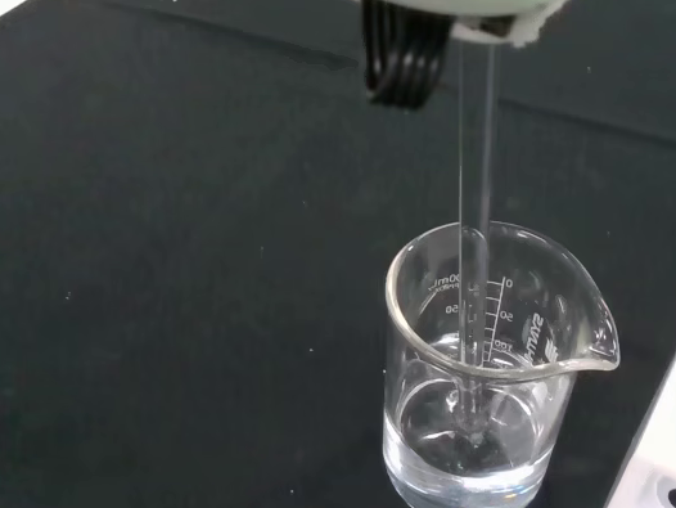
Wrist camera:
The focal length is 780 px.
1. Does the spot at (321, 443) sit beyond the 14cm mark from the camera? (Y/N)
Y.
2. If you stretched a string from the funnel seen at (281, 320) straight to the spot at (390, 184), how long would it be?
I can't spot any funnel.
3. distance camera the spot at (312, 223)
42.0cm.
